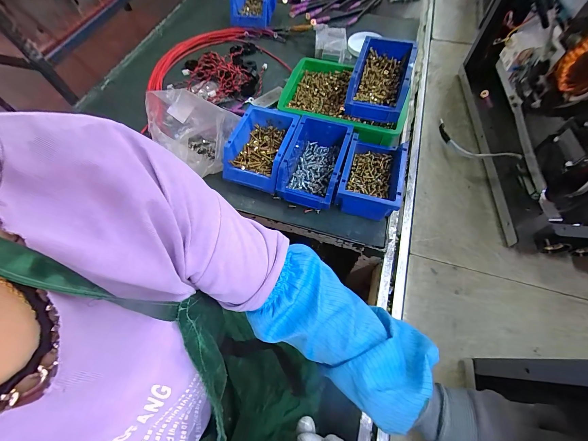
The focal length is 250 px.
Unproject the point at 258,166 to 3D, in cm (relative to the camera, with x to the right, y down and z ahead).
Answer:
(-6.9, -10.3, 48.8)

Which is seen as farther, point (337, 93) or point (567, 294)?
point (337, 93)

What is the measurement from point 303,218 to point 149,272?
1.069 feet

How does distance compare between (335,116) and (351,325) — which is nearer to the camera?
(351,325)

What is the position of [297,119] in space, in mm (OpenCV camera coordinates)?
(7, -195, 492)

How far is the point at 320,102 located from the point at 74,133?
1.623 ft

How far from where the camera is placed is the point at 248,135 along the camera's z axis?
1.710 feet

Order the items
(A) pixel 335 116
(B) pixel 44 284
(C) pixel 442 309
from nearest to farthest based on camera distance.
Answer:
(B) pixel 44 284 < (C) pixel 442 309 < (A) pixel 335 116

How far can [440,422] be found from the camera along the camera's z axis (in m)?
0.260

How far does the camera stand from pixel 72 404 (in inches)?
5.88

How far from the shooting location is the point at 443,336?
39.5cm

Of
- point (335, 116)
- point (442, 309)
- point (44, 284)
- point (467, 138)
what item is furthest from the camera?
point (467, 138)

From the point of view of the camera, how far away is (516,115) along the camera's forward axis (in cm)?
52.1

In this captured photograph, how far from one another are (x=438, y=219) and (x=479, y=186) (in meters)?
0.129

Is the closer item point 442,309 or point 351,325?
point 351,325

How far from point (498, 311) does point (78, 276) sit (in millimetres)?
533

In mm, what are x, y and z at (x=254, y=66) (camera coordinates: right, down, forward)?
(-105, -407, 673)

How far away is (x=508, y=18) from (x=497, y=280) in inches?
18.85

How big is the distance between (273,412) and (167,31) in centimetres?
104.5

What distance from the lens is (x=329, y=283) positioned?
0.960 ft

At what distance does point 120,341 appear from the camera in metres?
0.172

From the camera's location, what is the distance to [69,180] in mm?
150

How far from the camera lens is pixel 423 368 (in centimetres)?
25.6
